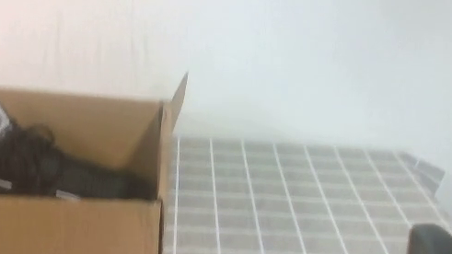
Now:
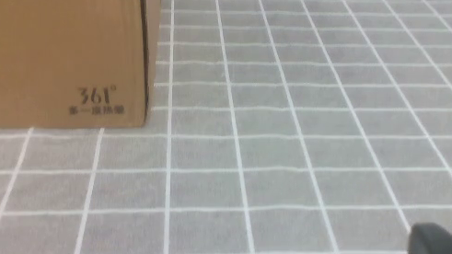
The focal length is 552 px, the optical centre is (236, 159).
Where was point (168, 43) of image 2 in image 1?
[172, 229]
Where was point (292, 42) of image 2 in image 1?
[274, 230]
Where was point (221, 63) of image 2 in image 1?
[215, 251]
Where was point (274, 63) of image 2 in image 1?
[259, 252]
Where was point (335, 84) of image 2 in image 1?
out of view
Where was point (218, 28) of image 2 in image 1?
[214, 213]
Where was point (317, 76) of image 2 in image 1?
out of view
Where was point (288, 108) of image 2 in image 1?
out of view
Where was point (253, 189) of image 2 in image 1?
out of view
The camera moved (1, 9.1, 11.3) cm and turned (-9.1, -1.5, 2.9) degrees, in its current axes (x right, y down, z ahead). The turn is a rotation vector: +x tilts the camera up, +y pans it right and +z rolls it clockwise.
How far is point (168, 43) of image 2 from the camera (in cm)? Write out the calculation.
Same point in image 1: (172, 229)
Lens distortion: small
With the camera's turn undone = (172, 229) rotated by (9.1, 1.5, -2.9) degrees = (188, 144)
Disparity in y = 144 − 43 = 101 px
Pixels from centre = 144 − 159 = -15 px
Depth = (focal length × move down − pixels from centre × move ahead) / disparity = (552 × 9.1 − (-15) × 11.3) / 101 = (5023.2 − (-169.5)) / 101 = 5192.7 / 101 = 51.4 cm
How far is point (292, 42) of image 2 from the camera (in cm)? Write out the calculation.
Same point in image 1: (274, 230)
Lens distortion: small
With the camera's turn undone = (274, 230) rotated by (9.1, 1.5, -2.9) degrees = (290, 140)
Disparity in y = 140 − 42 = 98 px
Pixels from centre = 140 − 159 = -19 px
Depth = (focal length × move down − pixels from centre × move ahead) / disparity = (552 × 9.1 − (-19) × 11.3) / 98 = (5023.2 − (-214.7)) / 98 = 5237.9 / 98 = 53.4 cm
